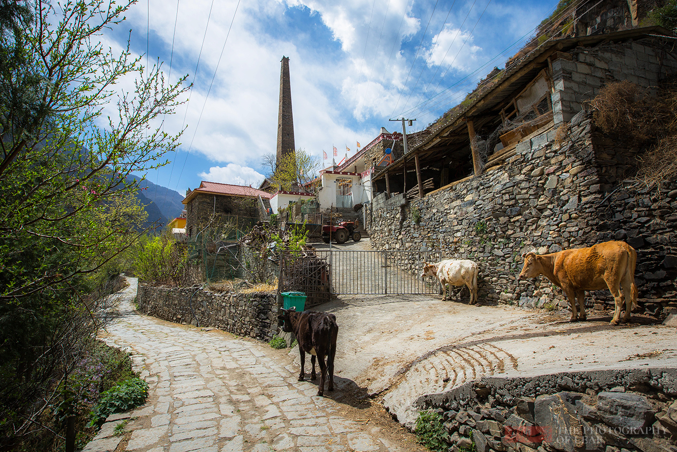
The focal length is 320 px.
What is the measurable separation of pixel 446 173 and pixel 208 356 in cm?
1166

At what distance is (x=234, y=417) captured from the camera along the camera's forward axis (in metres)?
3.83

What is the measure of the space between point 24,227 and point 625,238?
798cm

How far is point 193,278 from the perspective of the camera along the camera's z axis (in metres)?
13.4

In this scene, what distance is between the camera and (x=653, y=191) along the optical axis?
4949 millimetres

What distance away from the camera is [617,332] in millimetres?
3973

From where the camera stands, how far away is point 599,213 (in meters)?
5.55

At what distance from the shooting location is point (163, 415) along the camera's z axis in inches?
155

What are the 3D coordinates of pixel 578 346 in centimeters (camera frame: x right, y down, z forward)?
(263, 132, 346)

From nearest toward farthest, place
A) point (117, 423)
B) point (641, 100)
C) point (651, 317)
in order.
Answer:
point (117, 423) < point (651, 317) < point (641, 100)

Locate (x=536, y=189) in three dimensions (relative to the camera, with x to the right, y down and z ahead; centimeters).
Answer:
(443, -83, 708)

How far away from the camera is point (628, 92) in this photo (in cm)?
584

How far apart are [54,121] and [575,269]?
688cm

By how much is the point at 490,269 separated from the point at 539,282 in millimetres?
1512

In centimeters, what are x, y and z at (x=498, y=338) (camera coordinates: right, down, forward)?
(226, 158, 445)

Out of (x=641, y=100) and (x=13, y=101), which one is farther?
(x=641, y=100)

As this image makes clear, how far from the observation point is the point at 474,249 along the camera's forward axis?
348 inches

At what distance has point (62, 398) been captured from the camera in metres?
4.52

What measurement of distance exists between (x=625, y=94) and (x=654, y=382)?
614cm

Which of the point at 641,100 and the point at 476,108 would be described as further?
the point at 476,108

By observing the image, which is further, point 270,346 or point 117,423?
point 270,346

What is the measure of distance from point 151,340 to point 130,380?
14.8ft

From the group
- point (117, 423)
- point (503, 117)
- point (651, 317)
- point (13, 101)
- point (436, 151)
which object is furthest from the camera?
point (436, 151)
